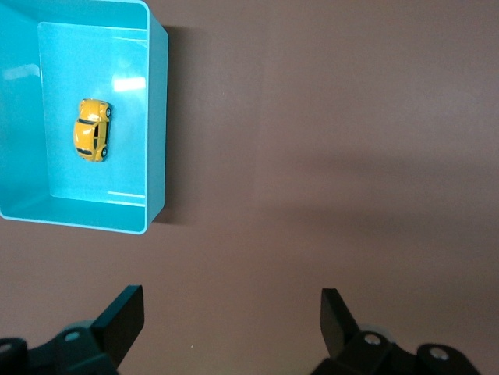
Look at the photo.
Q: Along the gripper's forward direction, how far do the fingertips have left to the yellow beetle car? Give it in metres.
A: 0.338
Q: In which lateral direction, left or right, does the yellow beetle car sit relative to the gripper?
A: left
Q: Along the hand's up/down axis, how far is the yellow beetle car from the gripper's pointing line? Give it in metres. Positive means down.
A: -0.127
